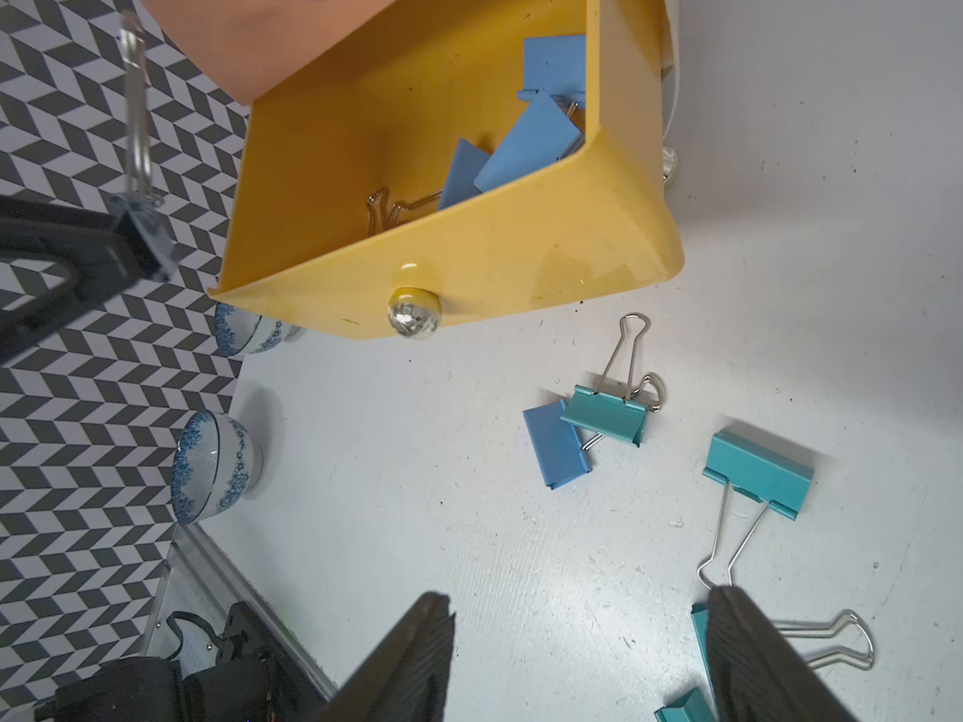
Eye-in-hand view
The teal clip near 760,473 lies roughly 160 millimeters from the fingertips.
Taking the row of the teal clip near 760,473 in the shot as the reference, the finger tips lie below it.
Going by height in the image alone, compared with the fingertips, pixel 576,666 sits lower.
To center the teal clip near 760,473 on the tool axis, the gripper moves 106 millimeters right and 55 millimeters down.
